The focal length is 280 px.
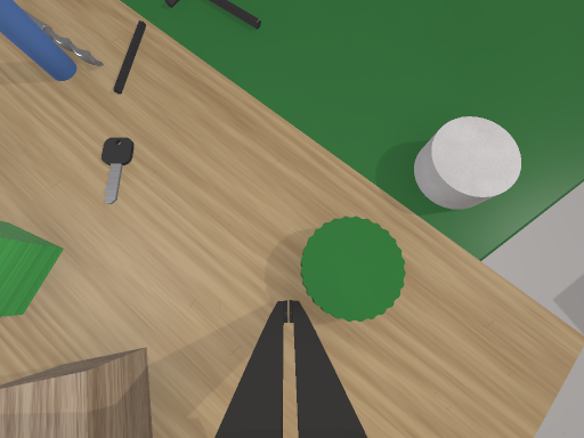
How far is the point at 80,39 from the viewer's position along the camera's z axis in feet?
0.75

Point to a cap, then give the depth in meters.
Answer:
[353,268], 0.159 meters

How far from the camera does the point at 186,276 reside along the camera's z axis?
7.13 inches

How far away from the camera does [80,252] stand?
0.611 feet

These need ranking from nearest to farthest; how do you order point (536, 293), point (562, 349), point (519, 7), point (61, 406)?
point (61, 406) → point (562, 349) → point (519, 7) → point (536, 293)

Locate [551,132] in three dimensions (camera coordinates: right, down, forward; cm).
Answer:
(18.7, -6.2, 20.2)

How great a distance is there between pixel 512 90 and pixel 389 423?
0.24 metres

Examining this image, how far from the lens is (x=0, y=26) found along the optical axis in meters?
0.17

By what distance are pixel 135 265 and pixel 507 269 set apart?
113.1 cm

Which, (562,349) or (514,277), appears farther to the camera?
(514,277)

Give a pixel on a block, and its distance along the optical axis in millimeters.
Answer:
(81, 399), 120 millimeters

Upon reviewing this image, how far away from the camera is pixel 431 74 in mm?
215

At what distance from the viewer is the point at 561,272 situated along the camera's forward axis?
3.074ft

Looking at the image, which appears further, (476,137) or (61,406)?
(476,137)

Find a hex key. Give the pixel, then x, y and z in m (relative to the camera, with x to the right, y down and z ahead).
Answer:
(230, 9), at (-0.050, -0.170, 0.227)

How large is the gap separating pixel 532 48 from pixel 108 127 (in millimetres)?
331

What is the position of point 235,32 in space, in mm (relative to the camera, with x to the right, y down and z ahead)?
(-46, -152, 228)

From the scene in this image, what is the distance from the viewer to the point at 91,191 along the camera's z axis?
0.644ft

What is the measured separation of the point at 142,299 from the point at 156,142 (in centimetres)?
11.1

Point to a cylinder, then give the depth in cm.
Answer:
[34,41], 18.8 cm

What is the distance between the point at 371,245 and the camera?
162 mm
